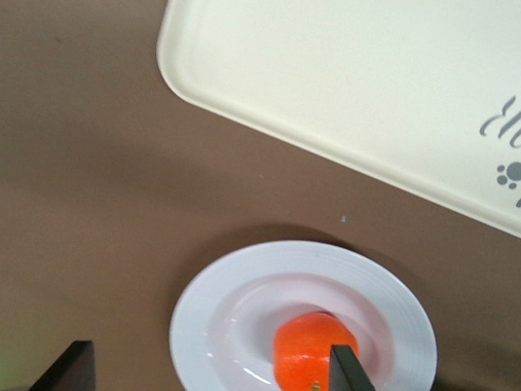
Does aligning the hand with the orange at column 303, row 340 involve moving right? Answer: yes
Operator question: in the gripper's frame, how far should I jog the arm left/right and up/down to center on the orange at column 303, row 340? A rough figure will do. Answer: Right 6 cm and down 5 cm.
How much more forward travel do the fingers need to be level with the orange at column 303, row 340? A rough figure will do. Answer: Roughly 15 cm.
